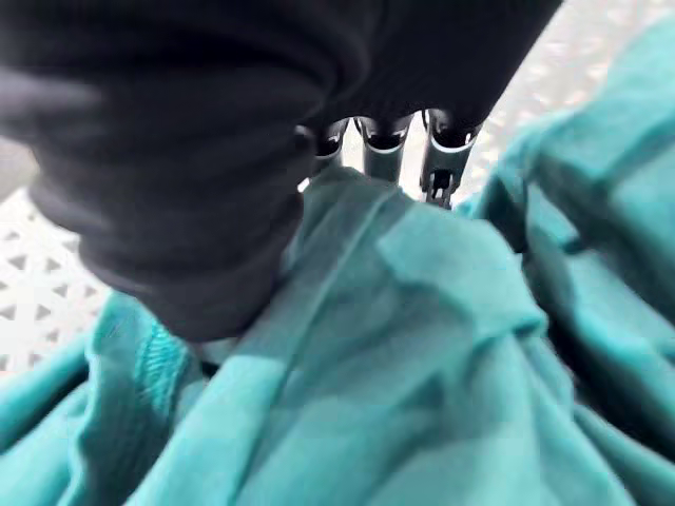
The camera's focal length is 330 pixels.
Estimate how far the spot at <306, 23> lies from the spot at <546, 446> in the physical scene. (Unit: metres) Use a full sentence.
The distance separating the spot at <546, 446> and the spot at <306, 23> is roughly 0.085m.
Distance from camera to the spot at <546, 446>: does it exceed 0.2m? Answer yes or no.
No
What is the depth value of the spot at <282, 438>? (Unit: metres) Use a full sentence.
The spot at <282, 438> lies at roughly 0.065m from the camera.
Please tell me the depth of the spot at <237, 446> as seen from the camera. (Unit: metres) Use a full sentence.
The camera is separated from the spot at <237, 446> by 0.063m.
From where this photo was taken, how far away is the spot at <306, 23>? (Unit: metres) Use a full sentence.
Measured from the camera, the spot at <306, 23> is 0.046m away.
